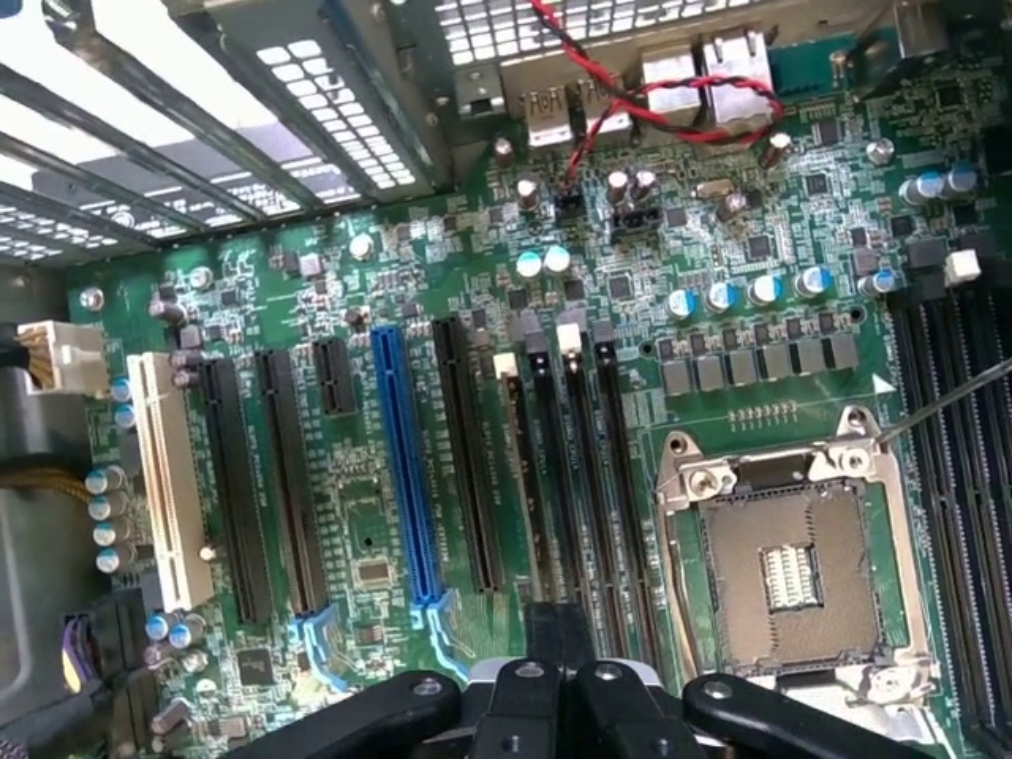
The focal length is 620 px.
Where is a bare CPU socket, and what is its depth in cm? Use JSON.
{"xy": [783, 552], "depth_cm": 19.9}
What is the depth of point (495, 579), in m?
0.20
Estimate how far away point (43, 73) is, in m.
0.12
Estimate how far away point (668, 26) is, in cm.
16.8
